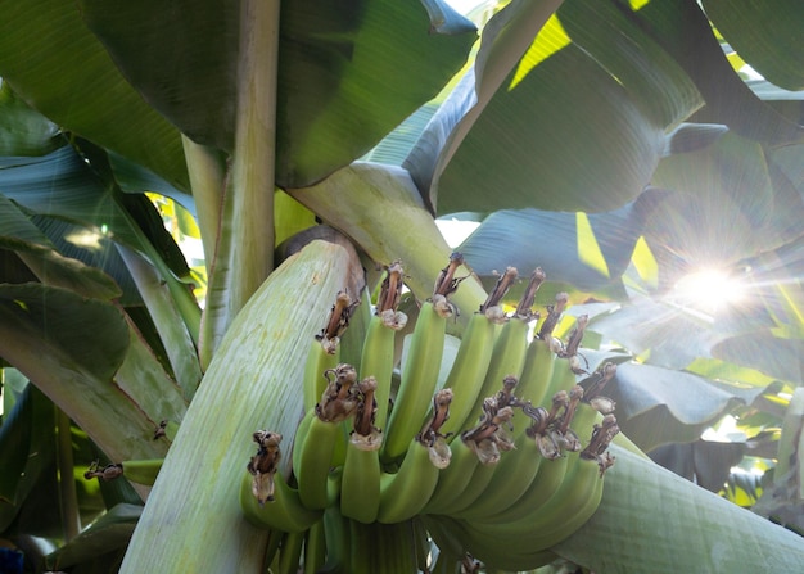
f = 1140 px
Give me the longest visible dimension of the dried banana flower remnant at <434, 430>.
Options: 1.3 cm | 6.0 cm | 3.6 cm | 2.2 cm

6.0 cm

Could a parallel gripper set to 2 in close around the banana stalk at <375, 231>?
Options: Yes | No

No

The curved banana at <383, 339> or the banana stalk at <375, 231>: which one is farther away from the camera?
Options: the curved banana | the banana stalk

the banana stalk

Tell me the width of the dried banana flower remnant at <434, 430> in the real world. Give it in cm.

2.1 cm.

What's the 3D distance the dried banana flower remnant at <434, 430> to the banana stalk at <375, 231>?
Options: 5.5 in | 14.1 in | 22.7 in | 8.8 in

14.1 in

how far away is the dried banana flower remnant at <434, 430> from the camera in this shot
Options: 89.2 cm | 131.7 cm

89.2 cm

